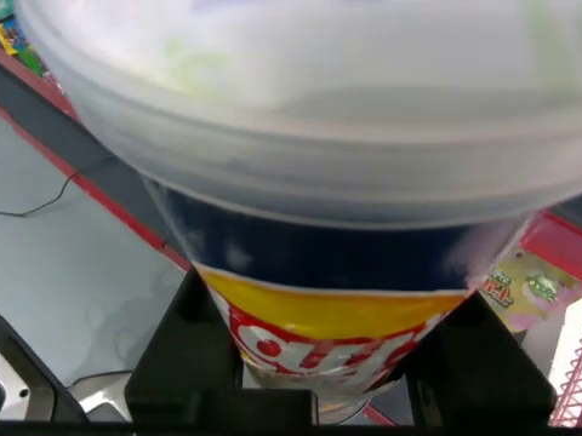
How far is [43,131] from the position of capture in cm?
145.8

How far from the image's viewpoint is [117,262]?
1.29 meters

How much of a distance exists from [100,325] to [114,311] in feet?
0.18

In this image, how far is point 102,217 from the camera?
136.5cm

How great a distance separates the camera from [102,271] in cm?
128.3

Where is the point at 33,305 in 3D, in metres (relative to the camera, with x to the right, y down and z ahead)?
(-0.812, 0.278, 1.235)

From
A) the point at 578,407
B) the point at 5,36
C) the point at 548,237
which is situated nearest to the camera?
the point at 548,237

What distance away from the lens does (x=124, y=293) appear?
4.094 feet

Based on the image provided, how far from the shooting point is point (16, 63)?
40.76 inches

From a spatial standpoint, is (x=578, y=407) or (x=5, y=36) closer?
(x=578, y=407)

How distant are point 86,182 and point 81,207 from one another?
95 mm

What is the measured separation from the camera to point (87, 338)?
3.890 ft

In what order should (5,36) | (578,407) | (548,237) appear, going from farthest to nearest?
(5,36)
(578,407)
(548,237)

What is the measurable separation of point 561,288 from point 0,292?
148.3cm

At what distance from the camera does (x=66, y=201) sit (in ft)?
4.58

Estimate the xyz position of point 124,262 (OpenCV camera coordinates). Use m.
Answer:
(-0.547, 0.146, 1.294)

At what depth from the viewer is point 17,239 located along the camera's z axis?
1.34 meters

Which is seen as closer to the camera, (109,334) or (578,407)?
(578,407)

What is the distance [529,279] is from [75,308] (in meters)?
1.22

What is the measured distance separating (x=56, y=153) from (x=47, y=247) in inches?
13.54

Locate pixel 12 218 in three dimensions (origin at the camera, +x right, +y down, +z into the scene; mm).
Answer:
(-979, 3, 1378)

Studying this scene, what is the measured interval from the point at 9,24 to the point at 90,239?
2.162ft
